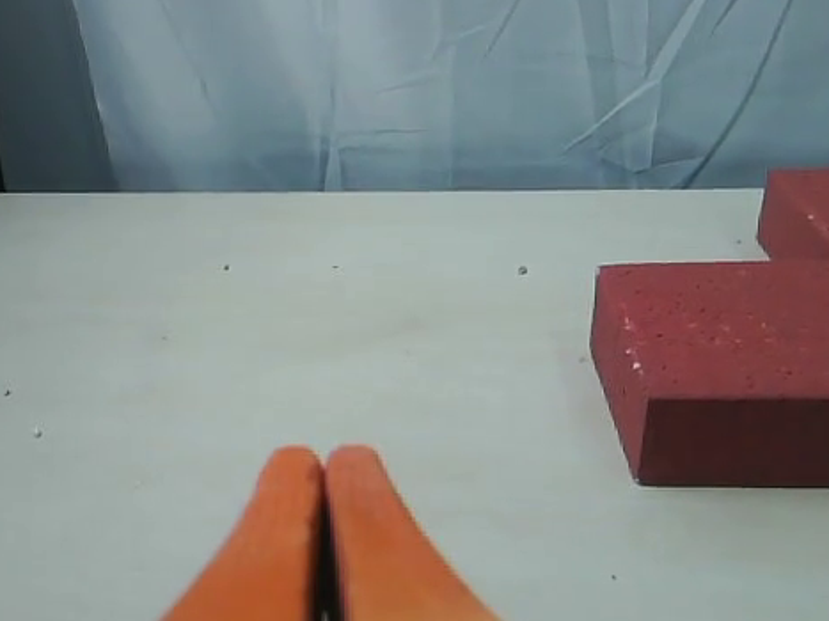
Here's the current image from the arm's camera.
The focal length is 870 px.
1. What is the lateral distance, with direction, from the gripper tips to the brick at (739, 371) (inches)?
Probably 7.1in to the right.
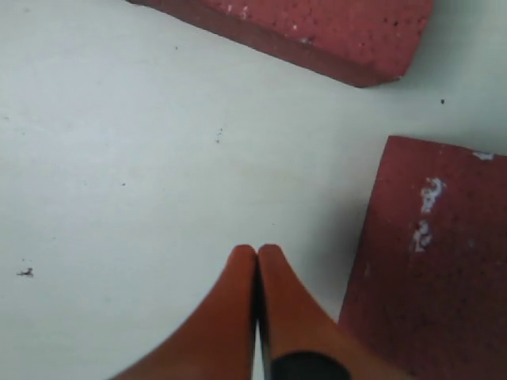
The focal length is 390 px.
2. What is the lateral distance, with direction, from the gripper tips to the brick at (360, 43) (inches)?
Probably 1.3in to the right.
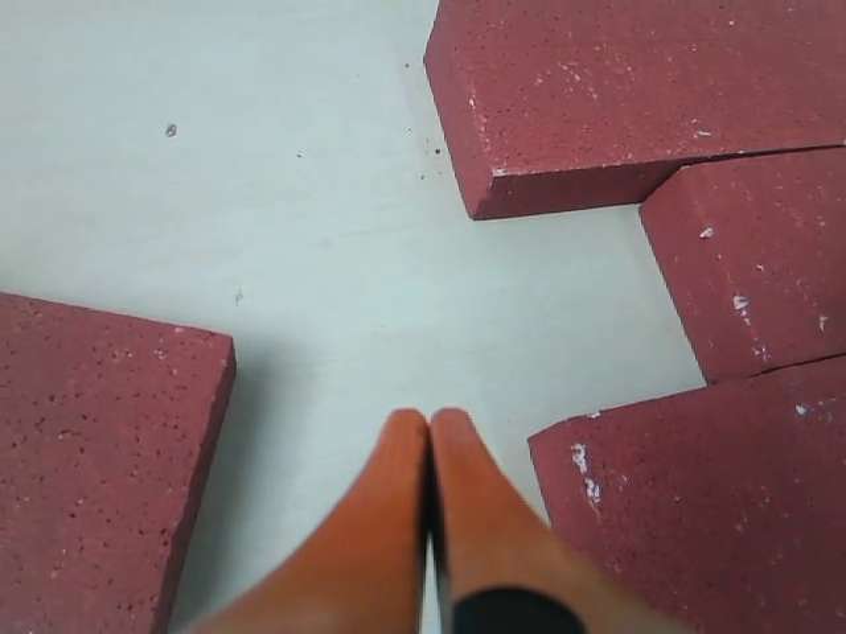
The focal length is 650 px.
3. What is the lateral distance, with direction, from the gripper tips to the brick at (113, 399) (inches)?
Probably 4.8in to the left.
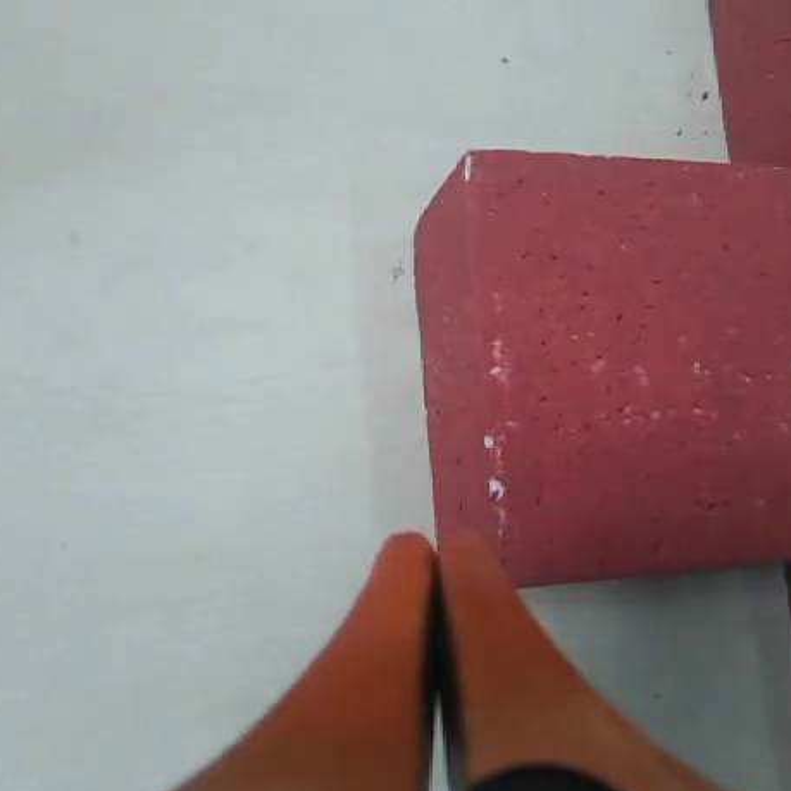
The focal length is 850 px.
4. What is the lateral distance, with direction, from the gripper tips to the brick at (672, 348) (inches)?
Probably 2.6in to the right.
